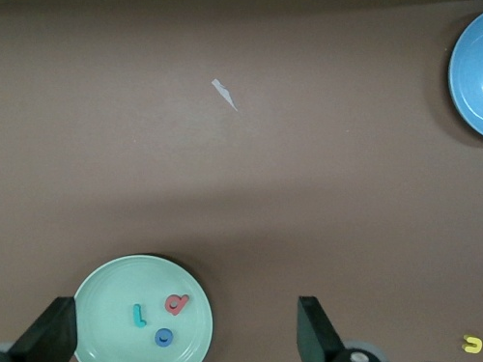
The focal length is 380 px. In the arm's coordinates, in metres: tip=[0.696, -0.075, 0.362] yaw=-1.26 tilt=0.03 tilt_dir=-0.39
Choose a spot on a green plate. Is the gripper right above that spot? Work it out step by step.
Green plate: at (122, 351)
Where the gripper would land: (200, 190)
Gap right in the picture ≈ -0.115 m
Gap up in the picture ≈ -0.229 m
Picture right, in the arm's axes = (cos(yaw), sin(yaw)) = (cos(-1.26), sin(-1.26)) = (0.306, -0.952)
Picture up, in the arm's axes = (-sin(yaw), cos(yaw)) = (0.952, 0.306)
Move = gap right · picture right + gap up · picture up = -0.115 · (0.306, -0.952) + (-0.229) · (0.952, 0.306) = (-0.253, 0.039) m
New position = tip + move = (0.696, -0.075) + (-0.253, 0.039) = (0.443, -0.036) m
Distance to move = √((-0.253)² + 0.039²) = 0.256 m
Lined up (within 0.02 m)? 0.256 ≥ 0.02, so no
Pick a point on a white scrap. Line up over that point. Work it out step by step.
White scrap: at (215, 82)
Where the gripper would land: (200, 190)
Gap right in the picture ≈ 0.025 m
Gap up in the picture ≈ 0.153 m
Picture right, in the arm's axes = (cos(yaw), sin(yaw)) = (cos(-1.26), sin(-1.26)) = (0.306, -0.952)
Picture up, in the arm's axes = (-sin(yaw), cos(yaw)) = (0.952, 0.306)
Move = gap right · picture right + gap up · picture up = 0.025 · (0.306, -0.952) + 0.153 · (0.952, 0.306) = (0.153, 0.023) m
New position = tip + move = (0.696, -0.075) + (0.153, 0.023) = (0.849, -0.052) m
Distance to move = √(0.153² + 0.023²) = 0.155 m
Lined up before the move (within 0.02 m)? 0.155 ≥ 0.02, so no
